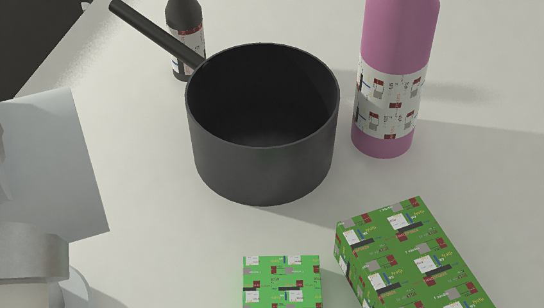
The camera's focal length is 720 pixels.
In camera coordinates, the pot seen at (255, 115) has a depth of 1049mm.
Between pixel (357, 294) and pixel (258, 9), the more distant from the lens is pixel (258, 9).
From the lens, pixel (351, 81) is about 1104mm away.
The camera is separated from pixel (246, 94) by 1046mm.
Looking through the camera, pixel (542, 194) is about 953mm away.
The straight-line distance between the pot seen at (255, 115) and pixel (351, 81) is 166mm.
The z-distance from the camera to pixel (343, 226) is 835mm.
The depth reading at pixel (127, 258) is 886mm.
